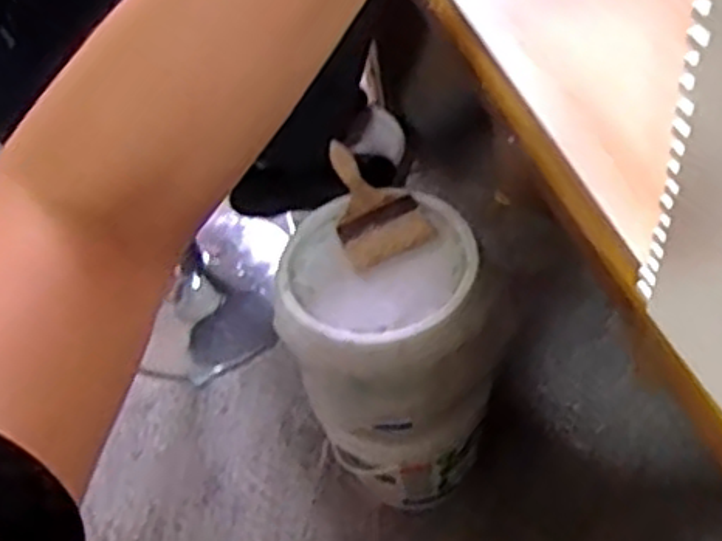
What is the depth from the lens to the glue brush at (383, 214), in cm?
114.8
